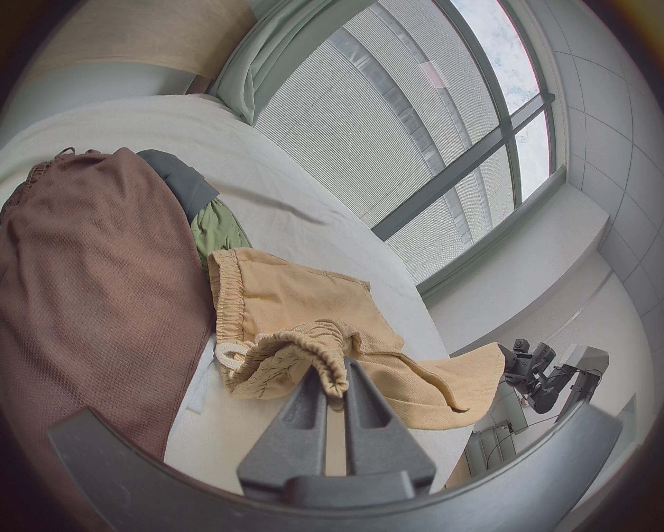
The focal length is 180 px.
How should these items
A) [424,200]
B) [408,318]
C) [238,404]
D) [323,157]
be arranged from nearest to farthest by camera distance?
1. [238,404]
2. [408,318]
3. [323,157]
4. [424,200]

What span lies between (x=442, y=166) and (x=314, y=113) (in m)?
1.07

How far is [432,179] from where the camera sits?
1.26m

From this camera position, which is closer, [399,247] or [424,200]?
[424,200]

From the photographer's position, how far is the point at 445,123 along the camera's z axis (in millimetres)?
945

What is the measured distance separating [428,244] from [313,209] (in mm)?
1456

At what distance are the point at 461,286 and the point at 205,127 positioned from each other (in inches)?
94.58

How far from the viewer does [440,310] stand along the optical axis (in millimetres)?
1839

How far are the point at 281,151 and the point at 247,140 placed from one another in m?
0.29

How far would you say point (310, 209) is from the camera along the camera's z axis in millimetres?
625

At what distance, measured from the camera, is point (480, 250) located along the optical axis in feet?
5.35

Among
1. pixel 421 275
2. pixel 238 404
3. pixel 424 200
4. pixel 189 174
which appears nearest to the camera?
pixel 238 404

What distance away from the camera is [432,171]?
3.980ft

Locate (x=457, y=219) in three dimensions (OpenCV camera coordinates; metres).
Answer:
(1.222, -0.460, 1.488)

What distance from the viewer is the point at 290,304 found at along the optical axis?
0.25m

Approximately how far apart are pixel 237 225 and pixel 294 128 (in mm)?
976

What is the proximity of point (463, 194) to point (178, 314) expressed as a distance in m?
1.89

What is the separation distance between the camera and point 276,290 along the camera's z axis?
23.1 centimetres

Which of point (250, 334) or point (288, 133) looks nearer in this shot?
point (250, 334)

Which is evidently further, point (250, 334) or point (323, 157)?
point (323, 157)

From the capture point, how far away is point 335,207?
916mm

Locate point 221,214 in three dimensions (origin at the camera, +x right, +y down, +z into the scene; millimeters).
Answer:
(-162, -77, 231)

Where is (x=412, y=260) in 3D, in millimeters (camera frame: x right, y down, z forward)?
(844, -64, 1790)
